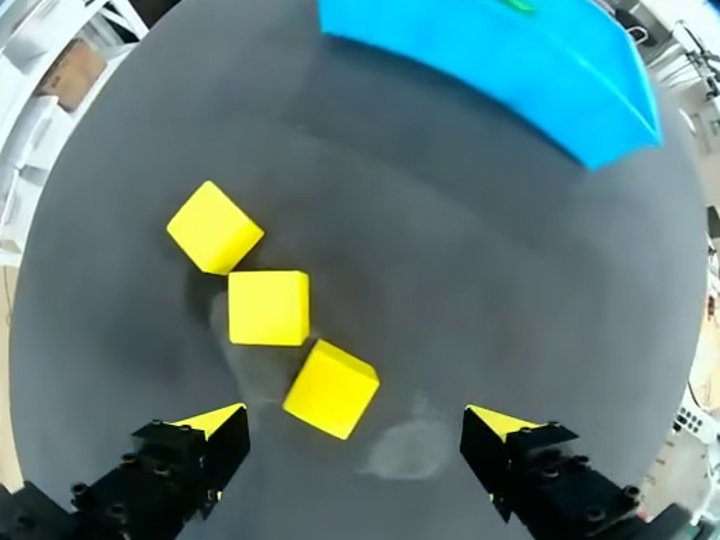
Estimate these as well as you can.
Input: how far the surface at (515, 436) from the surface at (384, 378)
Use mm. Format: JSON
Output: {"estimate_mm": 84}
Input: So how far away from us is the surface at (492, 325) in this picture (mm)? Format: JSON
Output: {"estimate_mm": 150}
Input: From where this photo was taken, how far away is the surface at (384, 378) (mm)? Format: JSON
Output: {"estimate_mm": 143}
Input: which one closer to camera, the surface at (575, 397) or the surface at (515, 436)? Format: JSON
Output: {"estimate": "surface at (515, 436)"}
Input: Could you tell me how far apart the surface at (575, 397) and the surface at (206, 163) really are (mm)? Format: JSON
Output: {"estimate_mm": 279}
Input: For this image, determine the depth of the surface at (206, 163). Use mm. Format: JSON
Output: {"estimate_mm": 148}
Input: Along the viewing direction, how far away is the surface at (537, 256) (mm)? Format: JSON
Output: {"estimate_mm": 156}
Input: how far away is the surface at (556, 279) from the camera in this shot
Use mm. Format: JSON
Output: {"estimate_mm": 156}
